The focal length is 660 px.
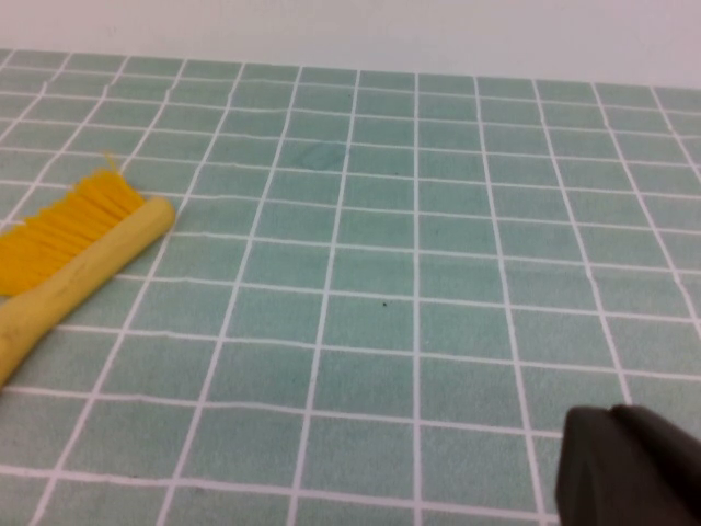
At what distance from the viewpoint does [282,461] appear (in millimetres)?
277

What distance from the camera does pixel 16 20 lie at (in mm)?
530

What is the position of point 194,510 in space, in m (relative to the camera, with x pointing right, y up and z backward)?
(-0.060, -0.090, -0.260)

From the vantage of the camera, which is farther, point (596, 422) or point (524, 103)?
point (524, 103)

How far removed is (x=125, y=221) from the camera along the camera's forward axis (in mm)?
365

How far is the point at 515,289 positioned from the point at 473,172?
0.112 meters

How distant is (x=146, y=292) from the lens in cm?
34.7

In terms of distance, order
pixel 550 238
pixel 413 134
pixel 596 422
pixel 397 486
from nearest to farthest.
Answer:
pixel 596 422
pixel 397 486
pixel 550 238
pixel 413 134

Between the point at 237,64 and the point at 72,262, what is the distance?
0.267 meters

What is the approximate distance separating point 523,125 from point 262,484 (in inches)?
13.24

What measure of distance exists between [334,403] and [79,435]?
109 mm

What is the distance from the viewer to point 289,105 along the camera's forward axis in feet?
1.629

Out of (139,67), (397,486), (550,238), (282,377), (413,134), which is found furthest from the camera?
(139,67)

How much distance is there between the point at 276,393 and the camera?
0.992 feet

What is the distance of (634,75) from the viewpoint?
534mm

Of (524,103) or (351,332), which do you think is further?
(524,103)

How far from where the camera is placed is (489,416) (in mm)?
299

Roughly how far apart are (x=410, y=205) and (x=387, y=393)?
147mm

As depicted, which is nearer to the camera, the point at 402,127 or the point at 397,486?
the point at 397,486

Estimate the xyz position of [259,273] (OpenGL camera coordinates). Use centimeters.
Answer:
(-4.9, 0.2, -36.1)

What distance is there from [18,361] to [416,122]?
31.1 centimetres

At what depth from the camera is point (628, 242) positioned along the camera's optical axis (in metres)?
0.395

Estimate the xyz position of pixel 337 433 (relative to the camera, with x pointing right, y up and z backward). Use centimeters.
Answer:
(-0.5, -6.8, -28.8)
